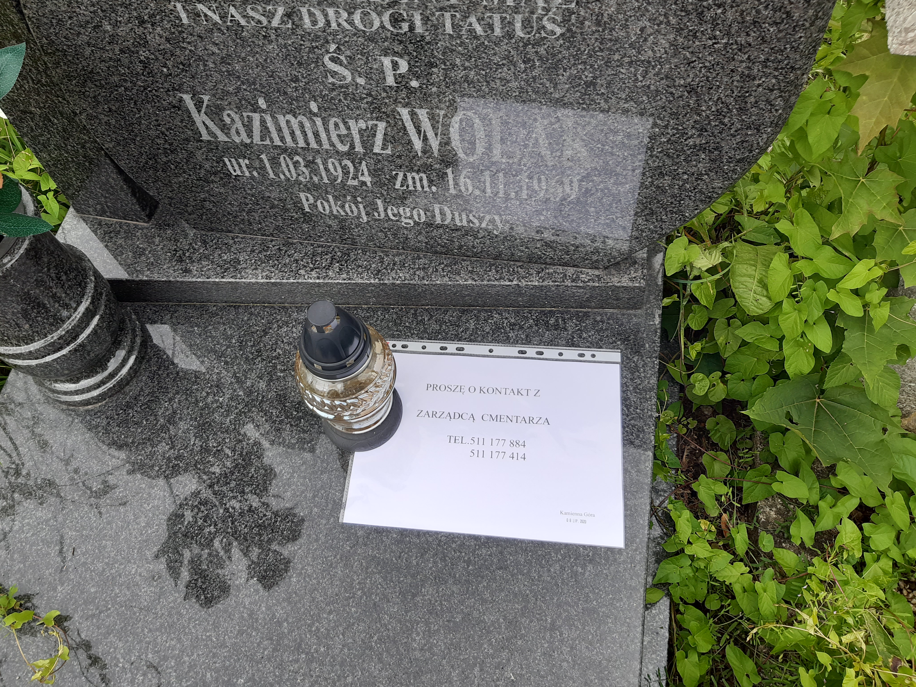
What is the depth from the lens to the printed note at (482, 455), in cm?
87.8
